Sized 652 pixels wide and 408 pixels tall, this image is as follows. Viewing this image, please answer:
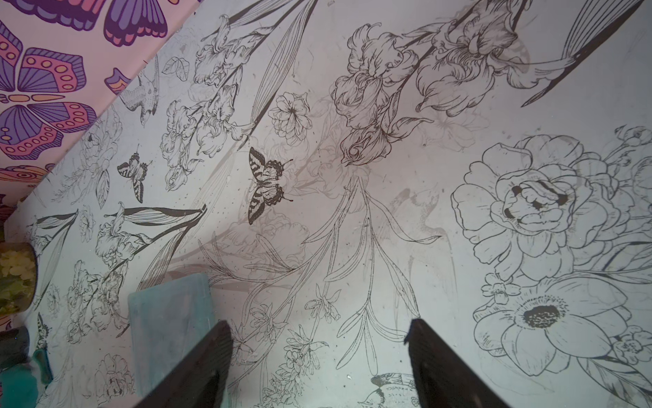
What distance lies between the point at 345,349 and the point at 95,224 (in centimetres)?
49.5

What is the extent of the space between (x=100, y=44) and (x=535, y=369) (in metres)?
0.67

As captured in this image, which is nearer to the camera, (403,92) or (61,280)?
(403,92)

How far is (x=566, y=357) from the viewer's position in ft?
0.59

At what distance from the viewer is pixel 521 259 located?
0.631 ft

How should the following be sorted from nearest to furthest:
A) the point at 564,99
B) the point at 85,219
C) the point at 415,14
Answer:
the point at 564,99
the point at 415,14
the point at 85,219

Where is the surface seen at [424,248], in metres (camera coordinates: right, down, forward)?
(0.090, 0.038, 0.219)

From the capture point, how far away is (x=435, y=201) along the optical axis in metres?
0.22

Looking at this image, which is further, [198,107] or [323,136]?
[198,107]

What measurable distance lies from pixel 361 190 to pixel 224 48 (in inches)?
11.03

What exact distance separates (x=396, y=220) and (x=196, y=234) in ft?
0.89

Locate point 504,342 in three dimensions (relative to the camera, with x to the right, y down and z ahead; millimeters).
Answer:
(143, 104, 193)

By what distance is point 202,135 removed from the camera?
333 mm

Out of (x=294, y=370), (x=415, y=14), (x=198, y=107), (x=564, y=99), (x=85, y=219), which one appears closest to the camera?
(x=564, y=99)

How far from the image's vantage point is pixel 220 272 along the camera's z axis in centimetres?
30.5

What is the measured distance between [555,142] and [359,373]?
253 millimetres

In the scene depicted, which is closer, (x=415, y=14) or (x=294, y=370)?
(x=415, y=14)

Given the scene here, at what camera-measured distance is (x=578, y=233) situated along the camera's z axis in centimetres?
18.1

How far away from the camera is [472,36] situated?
21.4cm

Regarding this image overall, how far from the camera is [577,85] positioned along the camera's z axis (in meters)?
0.19

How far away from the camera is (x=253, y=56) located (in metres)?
0.31

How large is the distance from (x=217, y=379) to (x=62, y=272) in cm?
61.8

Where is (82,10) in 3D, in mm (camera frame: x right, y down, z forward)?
(-359, -266, 330)
